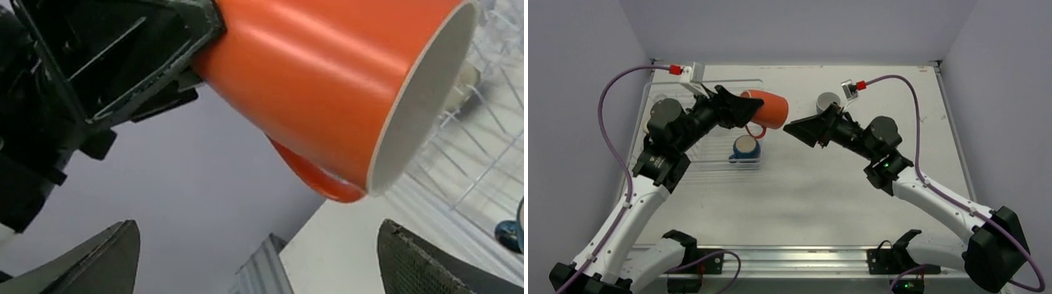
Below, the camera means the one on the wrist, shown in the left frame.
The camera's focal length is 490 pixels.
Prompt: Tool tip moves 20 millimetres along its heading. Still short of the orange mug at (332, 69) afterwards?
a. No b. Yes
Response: b. Yes

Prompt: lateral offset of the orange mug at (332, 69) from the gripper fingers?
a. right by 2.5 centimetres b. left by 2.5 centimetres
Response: a. right by 2.5 centimetres

